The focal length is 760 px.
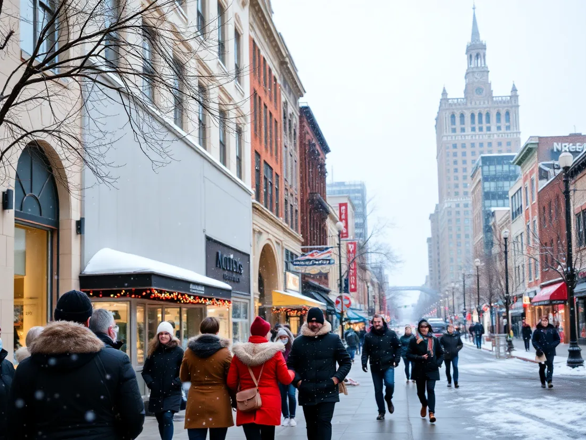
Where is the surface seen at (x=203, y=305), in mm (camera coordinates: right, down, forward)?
(-2797, 2656, 23595)

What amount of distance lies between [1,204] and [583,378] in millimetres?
17643

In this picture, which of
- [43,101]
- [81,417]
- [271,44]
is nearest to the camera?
[81,417]

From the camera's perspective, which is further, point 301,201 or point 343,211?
point 343,211

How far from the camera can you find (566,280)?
28852 millimetres

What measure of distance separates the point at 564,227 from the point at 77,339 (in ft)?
163

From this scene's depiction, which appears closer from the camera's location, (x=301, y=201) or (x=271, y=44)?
(x=271, y=44)

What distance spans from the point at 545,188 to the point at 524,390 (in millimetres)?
39852

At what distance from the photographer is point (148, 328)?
18.6 metres

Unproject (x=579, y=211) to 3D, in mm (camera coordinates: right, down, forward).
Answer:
(17188, -491, 45528)

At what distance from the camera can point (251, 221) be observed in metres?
32.9

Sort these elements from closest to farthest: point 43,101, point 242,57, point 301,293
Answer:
point 43,101 → point 242,57 → point 301,293

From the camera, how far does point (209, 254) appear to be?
84.5 ft

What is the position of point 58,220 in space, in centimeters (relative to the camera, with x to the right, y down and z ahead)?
(-471, 2, 1519)

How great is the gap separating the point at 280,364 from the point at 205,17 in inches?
796

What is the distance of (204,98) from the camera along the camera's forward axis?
34.6 ft

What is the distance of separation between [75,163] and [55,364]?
10.7 meters

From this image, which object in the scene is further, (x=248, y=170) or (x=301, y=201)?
(x=301, y=201)

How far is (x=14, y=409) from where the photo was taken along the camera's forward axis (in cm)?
456

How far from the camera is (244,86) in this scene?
32.8 metres

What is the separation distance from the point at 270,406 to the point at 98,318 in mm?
2779

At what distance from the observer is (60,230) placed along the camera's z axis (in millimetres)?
15163

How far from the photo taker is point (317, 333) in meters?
9.37
